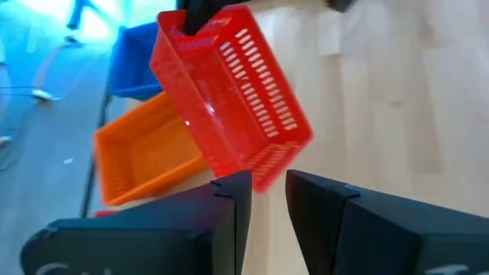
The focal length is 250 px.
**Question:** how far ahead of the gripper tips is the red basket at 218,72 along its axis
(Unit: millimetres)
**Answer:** 190 mm

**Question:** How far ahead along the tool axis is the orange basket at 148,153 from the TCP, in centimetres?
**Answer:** 25.5 cm

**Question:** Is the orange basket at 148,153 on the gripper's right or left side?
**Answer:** Left

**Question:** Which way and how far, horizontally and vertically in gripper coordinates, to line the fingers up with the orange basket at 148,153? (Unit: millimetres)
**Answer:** 163 mm left, 95 mm down

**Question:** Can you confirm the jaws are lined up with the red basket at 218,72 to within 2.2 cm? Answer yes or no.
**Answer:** No

